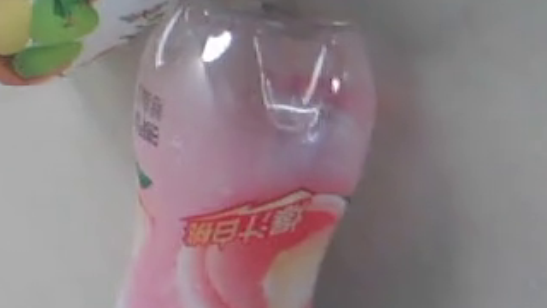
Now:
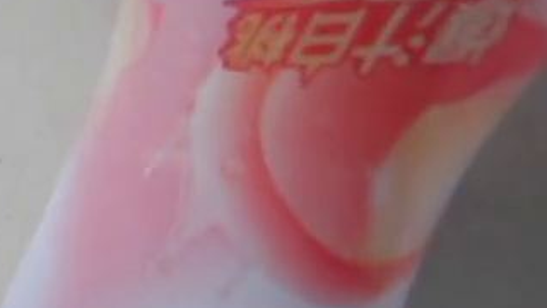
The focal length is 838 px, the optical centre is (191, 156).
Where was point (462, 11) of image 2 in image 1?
[279, 213]
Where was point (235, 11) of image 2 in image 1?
[185, 223]
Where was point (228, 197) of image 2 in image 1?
[198, 303]
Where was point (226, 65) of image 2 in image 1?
[186, 245]
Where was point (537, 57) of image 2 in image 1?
[324, 221]
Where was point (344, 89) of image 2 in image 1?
[238, 250]
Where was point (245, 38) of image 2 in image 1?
[192, 233]
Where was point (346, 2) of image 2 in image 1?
[230, 216]
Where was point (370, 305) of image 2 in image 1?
out of view
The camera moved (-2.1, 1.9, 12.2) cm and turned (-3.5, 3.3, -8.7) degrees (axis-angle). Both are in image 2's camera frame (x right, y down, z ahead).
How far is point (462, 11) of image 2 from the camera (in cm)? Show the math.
In image 1: (279, 213)
Lens distortion: small
Corrected for the turn = (279, 213) rotated by (3.5, -3.3, 8.7) degrees = (225, 171)
Disparity in x = 225 - 462 = -237 px
Pixels from centre = 225 - 191 = 34 px
Depth = (focal length · move right - pixels from centre · move ahead) / disparity = (838 · (-2.1) - 34 · 12.2) / (-237) = (-1759.8 - 414.8) / (-237) = -2174.6 / (-237) = 9.2 cm
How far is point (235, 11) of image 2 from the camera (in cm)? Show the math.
In image 1: (185, 223)
Lens distortion: small
Corrected for the turn = (185, 223) rotated by (3.5, -3.3, 8.7) degrees = (131, 167)
Disparity in y = 167 - 11 = 156 px
Pixels from centre = 167 - 156 = 11 px
Depth = (focal length · move down - pixels from centre · move ahead) / disparity = (838 · 1.9 - 11 · 12.2) / 156 = (1592.2 - 134.2) / 156 = 1458 / 156 = 9.3 cm
